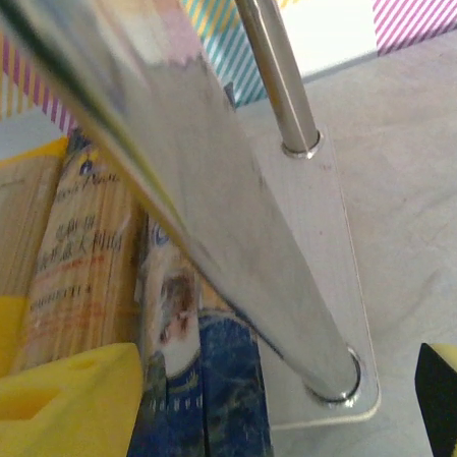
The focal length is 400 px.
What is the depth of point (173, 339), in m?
0.196
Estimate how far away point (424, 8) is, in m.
0.398
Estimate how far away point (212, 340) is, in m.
0.188
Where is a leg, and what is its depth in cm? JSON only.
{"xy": [277, 65], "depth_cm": 22.3}
